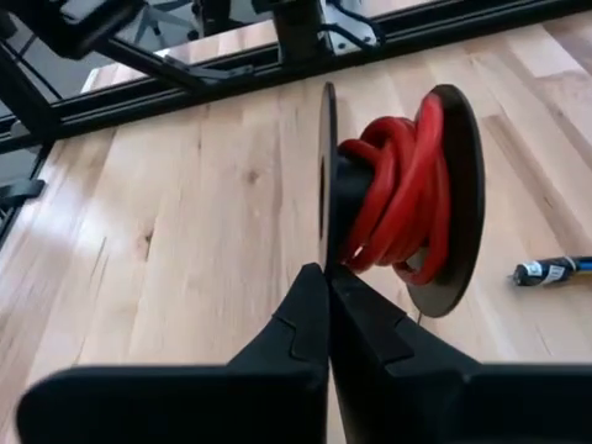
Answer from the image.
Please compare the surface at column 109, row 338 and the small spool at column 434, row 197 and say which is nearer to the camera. the small spool at column 434, row 197
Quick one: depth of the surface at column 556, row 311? 26.0cm
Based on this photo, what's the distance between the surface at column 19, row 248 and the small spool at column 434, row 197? 45.3cm
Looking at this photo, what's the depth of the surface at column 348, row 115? 43.0cm
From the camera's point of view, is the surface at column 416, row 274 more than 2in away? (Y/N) Y
